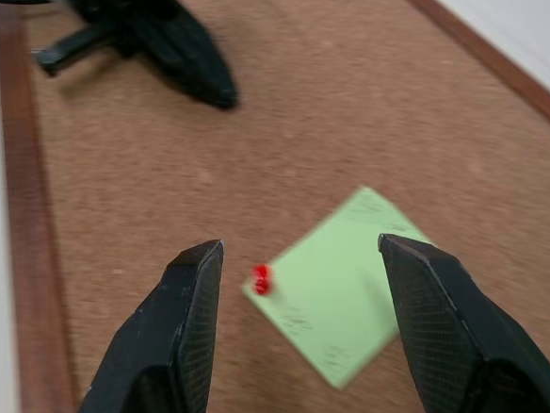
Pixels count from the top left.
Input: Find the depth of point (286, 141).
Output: Around 0.190 meters.
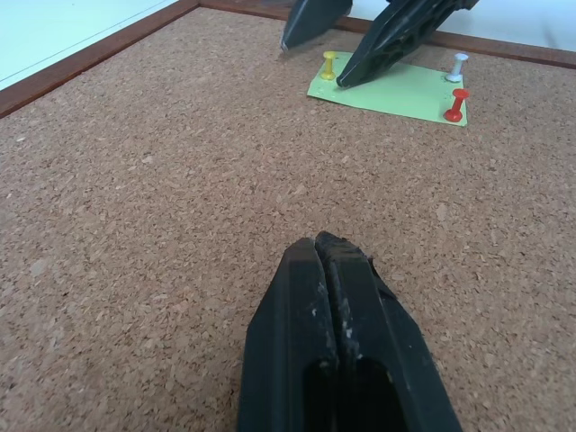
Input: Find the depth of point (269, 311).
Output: Around 0.072 meters.
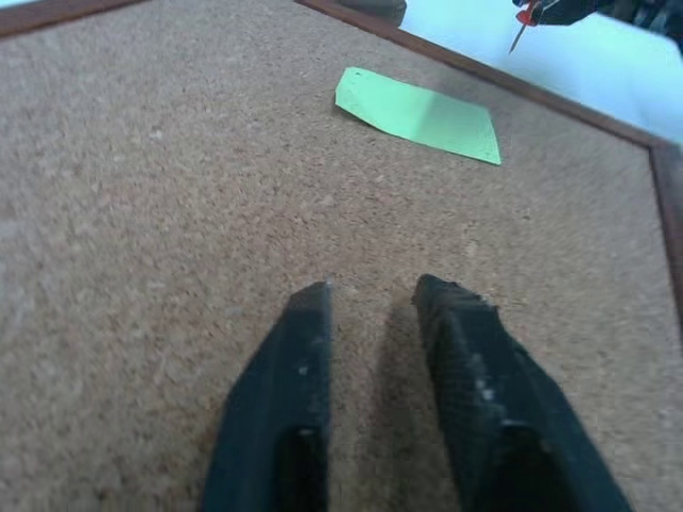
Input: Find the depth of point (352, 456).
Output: Around 0.086 meters.
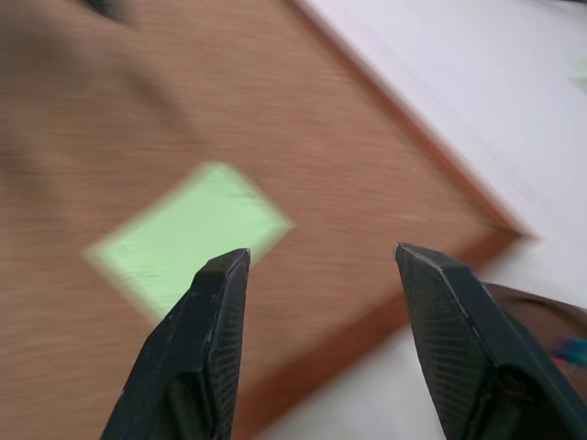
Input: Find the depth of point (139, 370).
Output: Around 0.061 meters.
